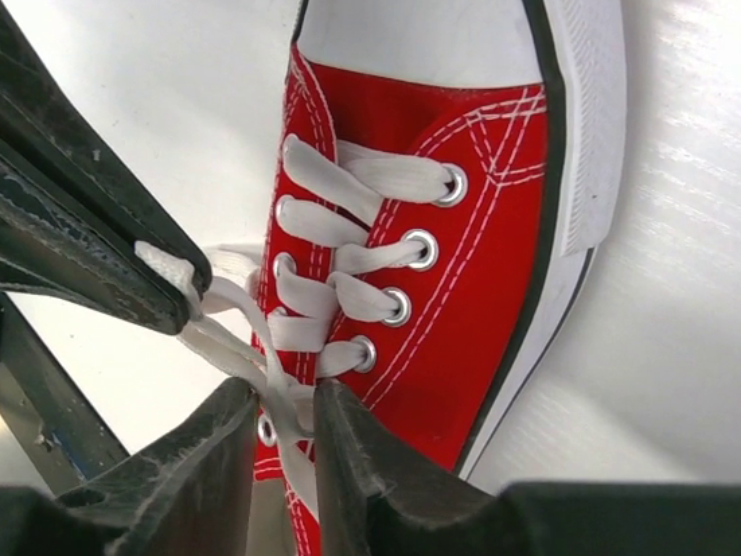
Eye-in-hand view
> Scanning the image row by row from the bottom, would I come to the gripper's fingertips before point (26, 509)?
No.
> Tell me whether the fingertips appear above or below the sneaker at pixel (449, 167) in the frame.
The fingertips appear below the sneaker at pixel (449, 167) in the frame.
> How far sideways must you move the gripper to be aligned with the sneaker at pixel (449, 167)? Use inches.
Something like 1.5 inches to the right.
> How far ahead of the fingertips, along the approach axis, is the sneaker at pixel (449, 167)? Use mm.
29 millimeters forward.
